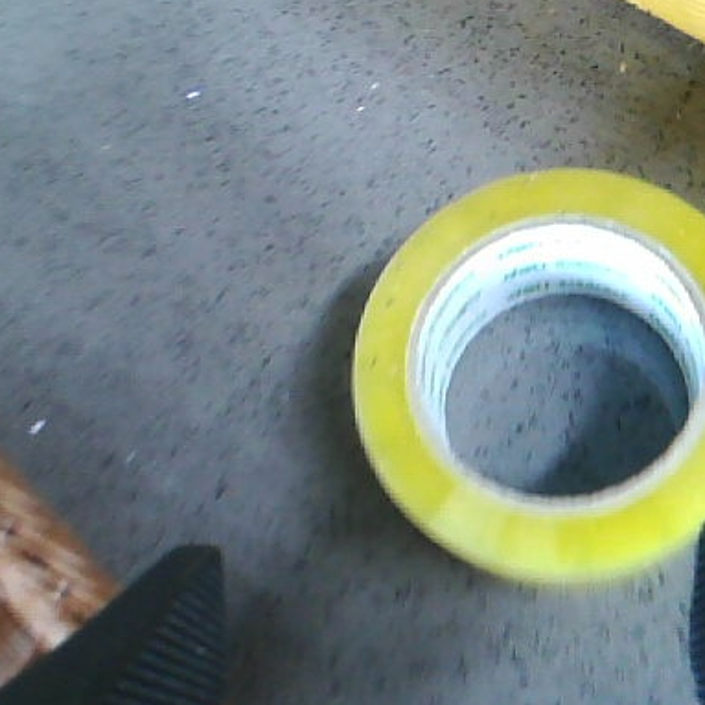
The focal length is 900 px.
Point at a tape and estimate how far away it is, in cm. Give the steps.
Location: (567, 231)
Edges: (566, 170), (566, 580)
Size in pixels = 580 - 170 = 410 px
Physical size ≈ 11.7 cm
Depth = focal length · physical size / size in pixels = 900 · 11.7 / 410 = 25.7 cm
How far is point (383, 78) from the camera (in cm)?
33.9
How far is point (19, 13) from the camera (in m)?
0.38
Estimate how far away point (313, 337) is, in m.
0.31
